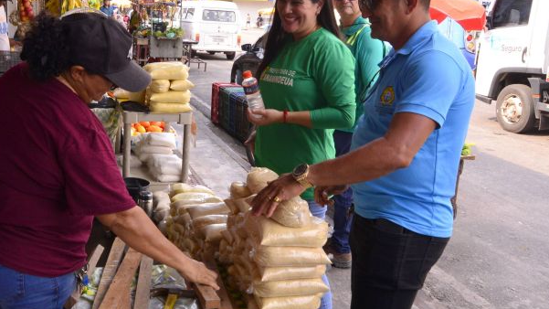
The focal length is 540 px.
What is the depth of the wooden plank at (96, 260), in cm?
287.5
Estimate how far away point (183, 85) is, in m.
4.395
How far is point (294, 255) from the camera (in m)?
2.172
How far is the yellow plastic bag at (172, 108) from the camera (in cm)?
437.5
